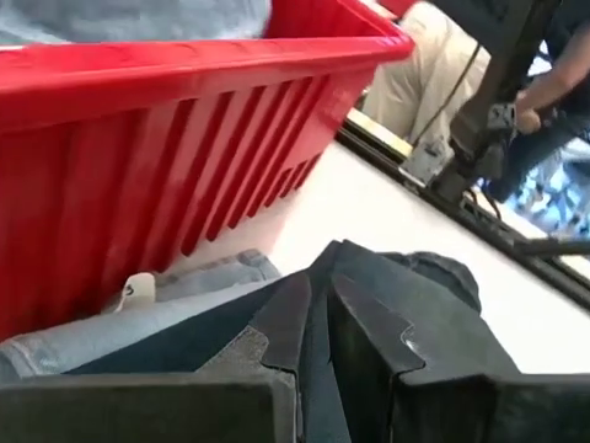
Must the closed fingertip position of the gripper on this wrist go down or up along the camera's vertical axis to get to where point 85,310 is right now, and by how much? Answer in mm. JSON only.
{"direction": "down", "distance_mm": 40}

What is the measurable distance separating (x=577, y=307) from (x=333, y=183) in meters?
0.415

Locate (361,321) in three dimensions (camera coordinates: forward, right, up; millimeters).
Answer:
(75, 13, -19)

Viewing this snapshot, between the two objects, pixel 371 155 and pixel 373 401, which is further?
pixel 371 155

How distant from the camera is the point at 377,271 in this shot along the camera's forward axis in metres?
0.247

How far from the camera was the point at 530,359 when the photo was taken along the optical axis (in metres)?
0.476

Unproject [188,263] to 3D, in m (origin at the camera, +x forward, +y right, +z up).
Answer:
(0.348, -0.094, -0.037)

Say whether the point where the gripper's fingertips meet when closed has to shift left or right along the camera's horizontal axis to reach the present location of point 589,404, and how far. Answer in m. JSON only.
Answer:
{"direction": "right", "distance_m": 0.020}

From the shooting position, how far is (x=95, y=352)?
0.611 ft

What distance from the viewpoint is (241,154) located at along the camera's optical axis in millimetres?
292

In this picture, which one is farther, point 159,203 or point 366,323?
point 159,203

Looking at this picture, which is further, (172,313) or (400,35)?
(400,35)

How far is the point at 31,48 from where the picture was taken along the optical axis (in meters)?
0.117

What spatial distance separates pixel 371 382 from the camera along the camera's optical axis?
6.8cm

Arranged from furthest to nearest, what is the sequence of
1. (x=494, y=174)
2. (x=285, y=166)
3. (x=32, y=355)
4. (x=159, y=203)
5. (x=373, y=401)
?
(x=494, y=174)
(x=285, y=166)
(x=159, y=203)
(x=32, y=355)
(x=373, y=401)

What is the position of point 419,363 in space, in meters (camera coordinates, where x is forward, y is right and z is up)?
(0.061, 0.019, -0.022)

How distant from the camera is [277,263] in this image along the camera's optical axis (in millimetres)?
408

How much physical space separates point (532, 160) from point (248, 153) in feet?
6.759

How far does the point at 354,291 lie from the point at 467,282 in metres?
0.230

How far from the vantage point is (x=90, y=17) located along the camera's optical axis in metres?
0.386

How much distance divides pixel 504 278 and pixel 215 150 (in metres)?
0.503

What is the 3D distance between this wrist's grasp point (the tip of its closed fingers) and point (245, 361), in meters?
0.050

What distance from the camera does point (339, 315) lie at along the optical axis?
8.7cm

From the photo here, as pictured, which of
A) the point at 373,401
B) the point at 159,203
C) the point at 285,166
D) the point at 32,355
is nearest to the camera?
the point at 373,401

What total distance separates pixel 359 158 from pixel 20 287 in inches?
22.12

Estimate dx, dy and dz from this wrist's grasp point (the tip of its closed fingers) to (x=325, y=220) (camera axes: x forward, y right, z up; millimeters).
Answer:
(392, 31, 21)

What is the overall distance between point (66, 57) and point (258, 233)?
1.032 feet
